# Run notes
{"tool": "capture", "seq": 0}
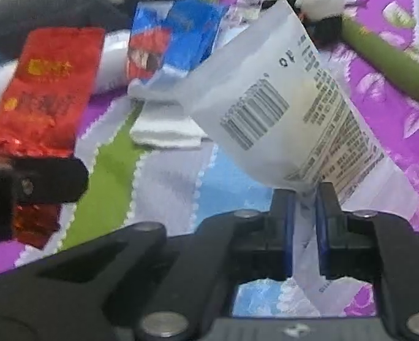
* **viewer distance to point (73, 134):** 8 inches
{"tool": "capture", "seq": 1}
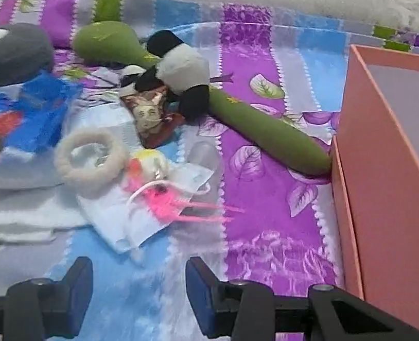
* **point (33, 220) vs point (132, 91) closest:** Point (33, 220)
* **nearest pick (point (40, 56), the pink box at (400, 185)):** The pink box at (400, 185)
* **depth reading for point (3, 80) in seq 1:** 15 inches
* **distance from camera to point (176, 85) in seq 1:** 15 inches
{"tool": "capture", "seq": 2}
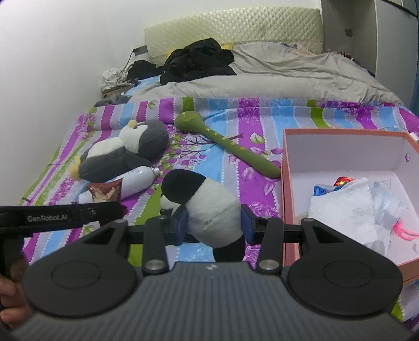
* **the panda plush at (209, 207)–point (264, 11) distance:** 80 inches
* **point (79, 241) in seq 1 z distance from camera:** 11 inches
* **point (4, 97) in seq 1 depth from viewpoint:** 14 inches
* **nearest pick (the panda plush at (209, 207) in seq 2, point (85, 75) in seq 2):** The panda plush at (209, 207) in seq 2
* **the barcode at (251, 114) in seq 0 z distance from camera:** 6 inches
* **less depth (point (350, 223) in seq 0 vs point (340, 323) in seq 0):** Point (340, 323) in seq 0
